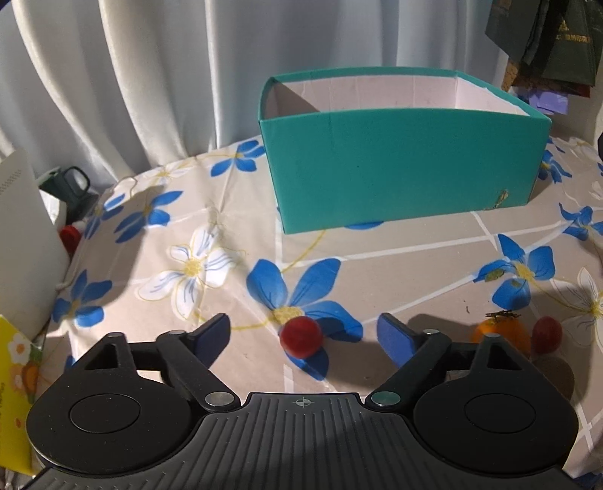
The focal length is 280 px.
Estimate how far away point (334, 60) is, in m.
0.406
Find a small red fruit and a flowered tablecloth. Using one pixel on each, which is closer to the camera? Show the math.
Small red fruit: at (301, 336), depth ≈ 16.5 cm
Flowered tablecloth: at (415, 264), depth ≈ 21.6 cm
Compare the depths: 16.5 < 21.6
Closer to the camera: small red fruit
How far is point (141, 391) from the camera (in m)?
0.058
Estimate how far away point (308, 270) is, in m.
0.226
